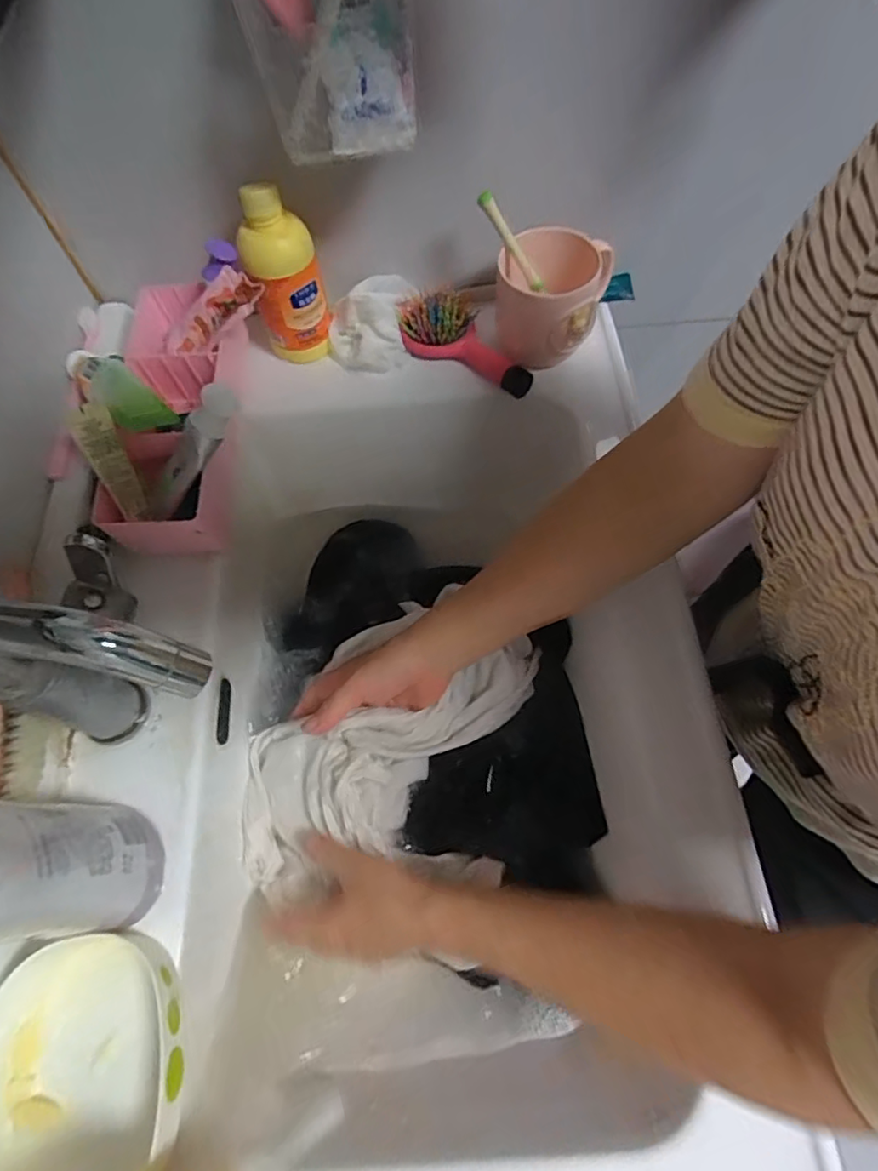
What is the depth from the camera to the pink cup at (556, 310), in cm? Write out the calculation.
Opposite edges: (550, 226), (550, 369)
Physical span parallel to the image plane: about 12.6 cm
Span in pixels = 369 - 226 = 143 px
Focal length: about 580 px
Depth = focal length * physical span / span in pixels = 580 * 12.6 / 143 = 51.1 cm
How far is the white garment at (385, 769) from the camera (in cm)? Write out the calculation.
Opposite edges: (526, 637), (273, 905)
Physical span parallel to the image plane: about 30.5 cm
Span in pixels = sqrt((526 - 273)^2 + (905 - 637)^2) = 369 px
Depth = focal length * physical span / span in pixels = 580 * 30.5 / 369 = 47.9 cm
